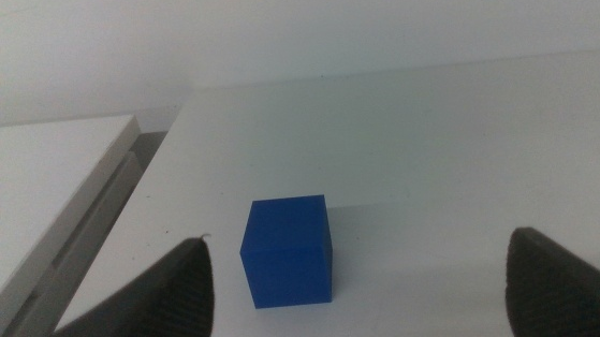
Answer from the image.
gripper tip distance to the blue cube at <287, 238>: 0.179 metres
